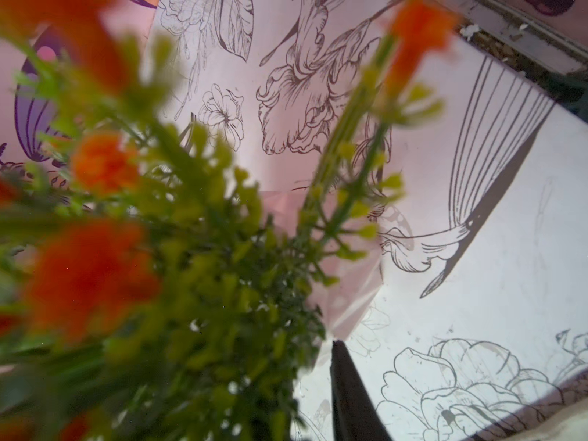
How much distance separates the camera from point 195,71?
244mm

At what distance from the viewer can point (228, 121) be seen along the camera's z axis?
0.224 metres

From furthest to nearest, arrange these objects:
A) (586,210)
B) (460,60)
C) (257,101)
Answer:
(257,101), (460,60), (586,210)

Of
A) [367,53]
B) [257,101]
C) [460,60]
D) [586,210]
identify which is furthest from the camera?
[257,101]

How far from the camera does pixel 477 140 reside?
0.121 meters

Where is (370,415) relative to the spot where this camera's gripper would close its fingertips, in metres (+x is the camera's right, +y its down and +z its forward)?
(0.013, -0.003, -0.034)

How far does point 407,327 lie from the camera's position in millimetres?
149

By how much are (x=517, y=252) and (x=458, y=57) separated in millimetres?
97

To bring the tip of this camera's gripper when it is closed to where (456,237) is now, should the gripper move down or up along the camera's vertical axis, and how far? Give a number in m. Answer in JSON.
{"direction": "up", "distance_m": 0.040}

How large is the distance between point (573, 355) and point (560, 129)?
0.096 meters

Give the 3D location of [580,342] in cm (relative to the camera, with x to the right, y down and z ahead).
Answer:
(13.0, 5.1, 10.5)

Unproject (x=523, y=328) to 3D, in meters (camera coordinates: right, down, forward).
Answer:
(0.114, 0.050, 0.116)

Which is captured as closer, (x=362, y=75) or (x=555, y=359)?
(x=555, y=359)

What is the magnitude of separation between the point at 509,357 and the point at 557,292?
0.038 metres

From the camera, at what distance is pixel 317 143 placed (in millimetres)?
174

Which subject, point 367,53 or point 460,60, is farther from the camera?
point 367,53

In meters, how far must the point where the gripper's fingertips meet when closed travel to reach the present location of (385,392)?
0.101

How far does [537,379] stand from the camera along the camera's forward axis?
0.115m

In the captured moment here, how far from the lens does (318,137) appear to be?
174 millimetres

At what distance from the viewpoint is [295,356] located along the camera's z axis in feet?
0.308

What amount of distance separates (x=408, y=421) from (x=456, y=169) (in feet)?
0.483

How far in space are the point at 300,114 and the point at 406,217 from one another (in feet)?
0.330

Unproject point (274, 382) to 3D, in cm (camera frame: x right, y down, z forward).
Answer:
(-0.6, 4.5, 7.5)

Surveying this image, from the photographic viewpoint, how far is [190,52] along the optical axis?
9.68 inches

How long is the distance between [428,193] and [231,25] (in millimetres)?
206

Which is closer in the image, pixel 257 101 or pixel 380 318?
pixel 380 318

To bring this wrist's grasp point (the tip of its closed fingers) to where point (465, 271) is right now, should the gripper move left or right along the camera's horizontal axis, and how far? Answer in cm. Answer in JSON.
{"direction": "right", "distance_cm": 8.6}
